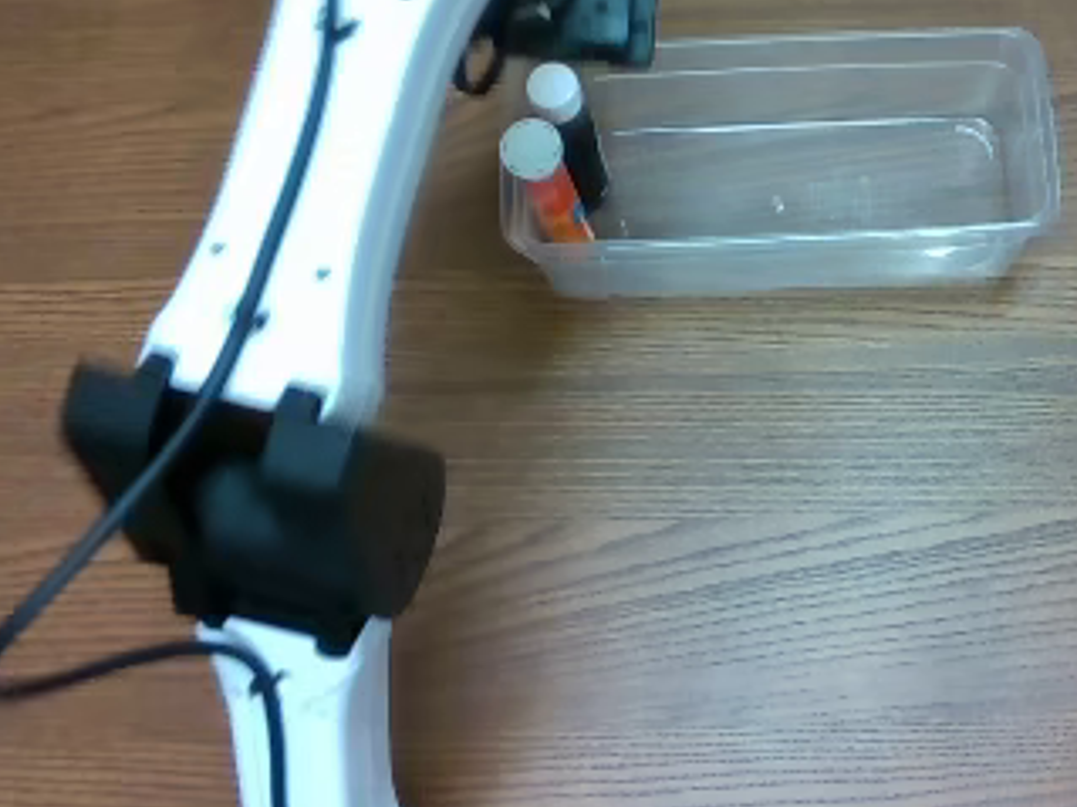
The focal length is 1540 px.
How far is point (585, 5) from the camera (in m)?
0.678
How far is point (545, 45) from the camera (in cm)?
68.1
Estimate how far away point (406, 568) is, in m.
0.543
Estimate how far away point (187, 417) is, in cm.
52.8
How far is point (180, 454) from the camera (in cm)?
52.4
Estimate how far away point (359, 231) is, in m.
0.483
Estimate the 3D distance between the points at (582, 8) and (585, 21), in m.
0.006
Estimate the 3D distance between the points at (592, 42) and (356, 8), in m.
0.199
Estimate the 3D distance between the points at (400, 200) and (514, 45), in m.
0.186
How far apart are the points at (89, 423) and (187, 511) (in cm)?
6.5
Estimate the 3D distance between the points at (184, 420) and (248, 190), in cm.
9.6
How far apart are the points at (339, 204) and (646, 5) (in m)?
0.258
